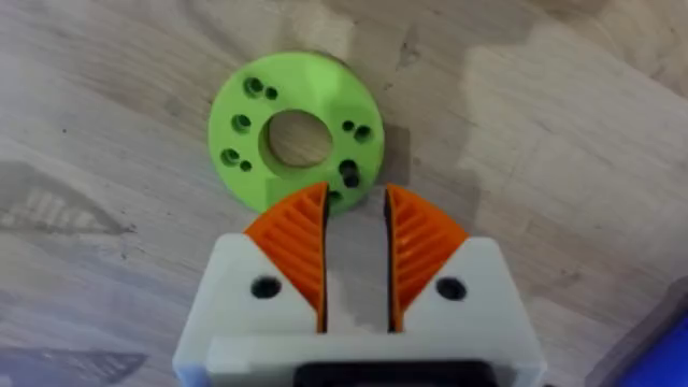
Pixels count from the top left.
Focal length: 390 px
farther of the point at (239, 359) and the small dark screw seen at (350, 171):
the small dark screw seen at (350, 171)
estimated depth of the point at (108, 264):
24.8 centimetres
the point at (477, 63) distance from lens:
19.9 centimetres
